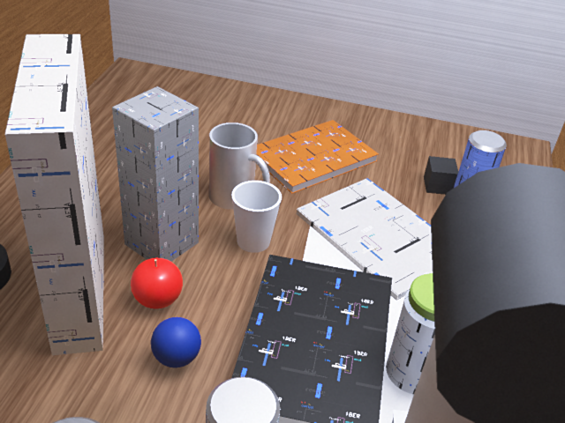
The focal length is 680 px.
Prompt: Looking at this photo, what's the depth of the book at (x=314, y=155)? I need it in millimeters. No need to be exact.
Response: 1106

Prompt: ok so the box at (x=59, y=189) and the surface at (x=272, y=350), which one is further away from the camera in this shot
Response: surface at (x=272, y=350)

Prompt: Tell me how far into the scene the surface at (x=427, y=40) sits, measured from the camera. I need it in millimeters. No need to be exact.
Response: 1171

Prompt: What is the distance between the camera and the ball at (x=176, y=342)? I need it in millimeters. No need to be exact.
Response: 741

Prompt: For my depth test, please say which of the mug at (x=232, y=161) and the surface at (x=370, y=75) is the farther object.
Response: surface at (x=370, y=75)

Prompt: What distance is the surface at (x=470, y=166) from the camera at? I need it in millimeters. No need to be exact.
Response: 969

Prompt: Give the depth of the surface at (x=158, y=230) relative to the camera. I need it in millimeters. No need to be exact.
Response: 854

